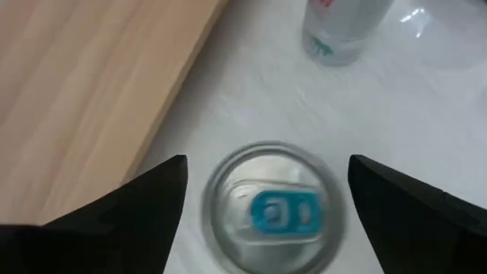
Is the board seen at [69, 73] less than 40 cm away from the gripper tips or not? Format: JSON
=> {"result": true}
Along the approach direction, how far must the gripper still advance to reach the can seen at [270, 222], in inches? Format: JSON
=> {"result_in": 4}
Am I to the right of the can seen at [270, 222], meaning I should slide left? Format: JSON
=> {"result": false}
